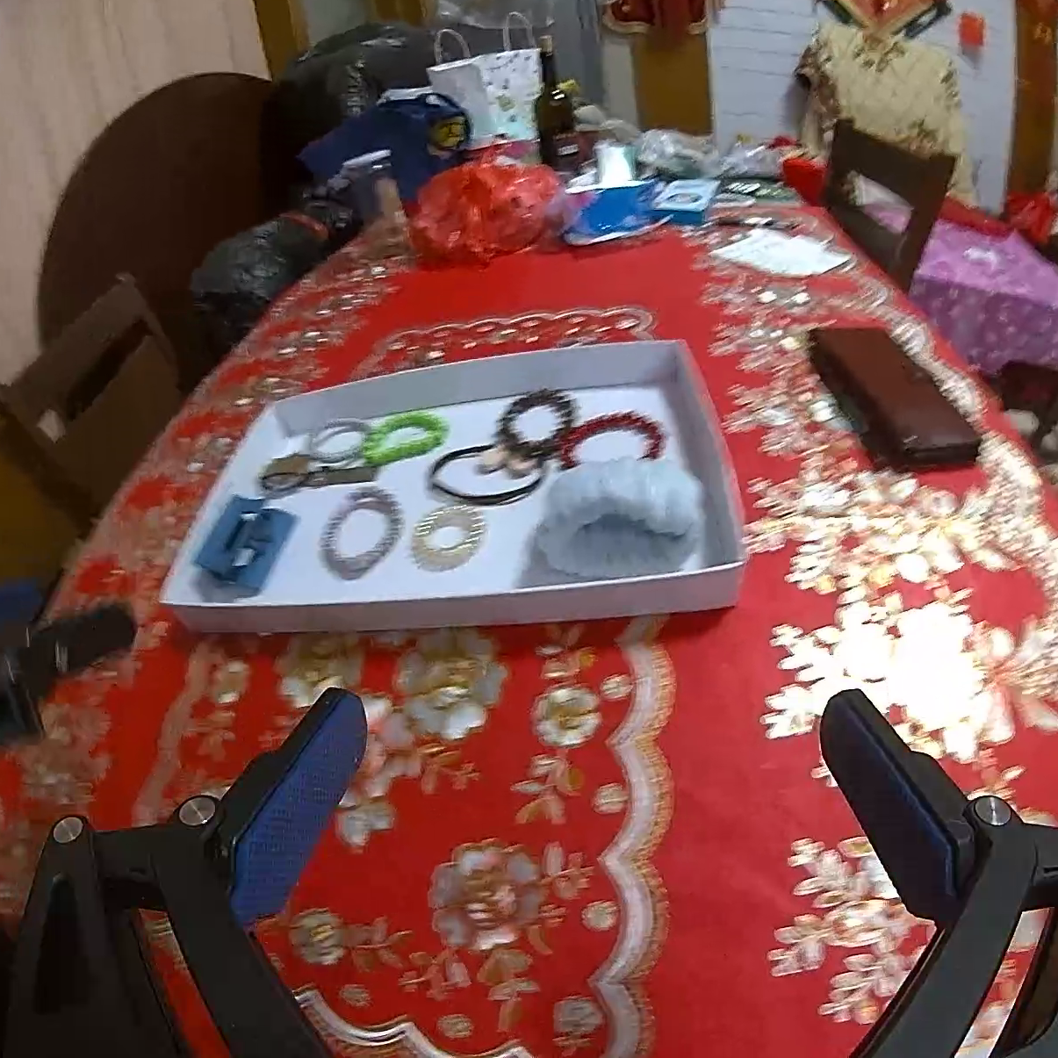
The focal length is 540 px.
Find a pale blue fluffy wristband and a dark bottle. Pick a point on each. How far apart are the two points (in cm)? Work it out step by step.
Pale blue fluffy wristband: at (616, 516), depth ~ 25.6 cm
Dark bottle: at (558, 136), depth ~ 75.4 cm
Difference across the image ~ 69.7 cm
Depth difference = 75.4 - 25.6 = 49.8 cm
Total distance = sqrt(difference across the image**2 + depth difference**2) = sqrt(69.7**2 + 49.8**2) = 85.7 cm
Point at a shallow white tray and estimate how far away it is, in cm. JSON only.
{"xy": [412, 600], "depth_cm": 24.2}
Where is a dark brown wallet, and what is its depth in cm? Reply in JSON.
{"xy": [910, 426], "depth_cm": 30.5}
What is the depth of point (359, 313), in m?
0.580
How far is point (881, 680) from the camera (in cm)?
21.9
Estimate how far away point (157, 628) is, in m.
0.287
